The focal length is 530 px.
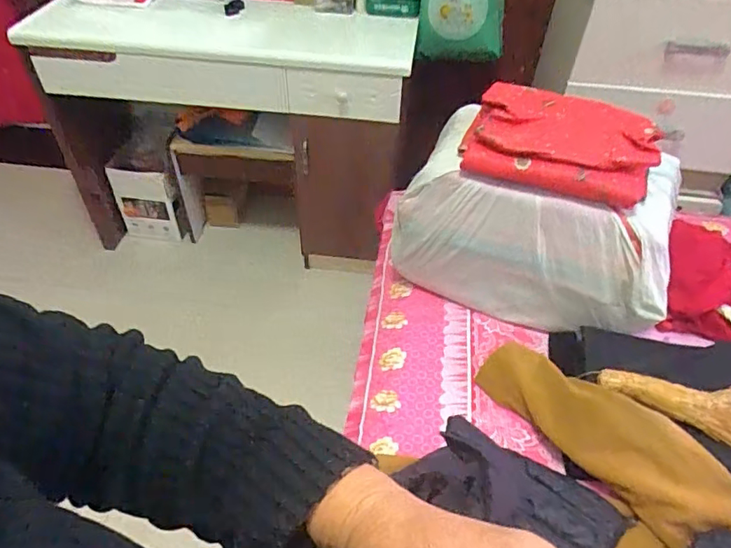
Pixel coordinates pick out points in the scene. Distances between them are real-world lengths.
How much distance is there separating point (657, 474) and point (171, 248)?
5.686ft

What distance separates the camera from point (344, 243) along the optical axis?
5.996 ft

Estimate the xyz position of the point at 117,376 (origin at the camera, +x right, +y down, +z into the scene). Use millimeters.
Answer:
(-129, 54, 276)

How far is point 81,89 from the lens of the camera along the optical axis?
4.631 feet

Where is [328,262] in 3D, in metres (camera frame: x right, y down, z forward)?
(-0.133, -0.039, 1.882)

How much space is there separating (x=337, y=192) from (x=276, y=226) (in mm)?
325

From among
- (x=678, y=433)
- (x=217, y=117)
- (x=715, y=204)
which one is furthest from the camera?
(x=217, y=117)

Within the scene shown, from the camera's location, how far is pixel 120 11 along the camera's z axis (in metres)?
1.417

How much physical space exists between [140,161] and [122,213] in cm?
25.1

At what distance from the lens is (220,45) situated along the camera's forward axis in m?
1.362

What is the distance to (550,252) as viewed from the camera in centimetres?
90.6

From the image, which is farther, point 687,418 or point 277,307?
point 277,307

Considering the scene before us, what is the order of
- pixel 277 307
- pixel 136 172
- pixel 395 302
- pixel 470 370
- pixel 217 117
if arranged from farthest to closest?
1. pixel 277 307
2. pixel 136 172
3. pixel 217 117
4. pixel 395 302
5. pixel 470 370

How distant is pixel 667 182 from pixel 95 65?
139.4 centimetres

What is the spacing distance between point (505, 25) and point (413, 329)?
1002mm

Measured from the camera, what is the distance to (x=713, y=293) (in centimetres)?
95.4

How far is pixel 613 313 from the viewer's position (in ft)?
2.978

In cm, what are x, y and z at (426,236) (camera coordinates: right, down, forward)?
(11.7, -7.2, 101.2)

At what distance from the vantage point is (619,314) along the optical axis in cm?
90.2

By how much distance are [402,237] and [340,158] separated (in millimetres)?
579

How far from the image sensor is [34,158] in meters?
2.052

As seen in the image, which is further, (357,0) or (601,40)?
(357,0)

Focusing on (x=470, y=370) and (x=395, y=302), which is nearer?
(x=470, y=370)
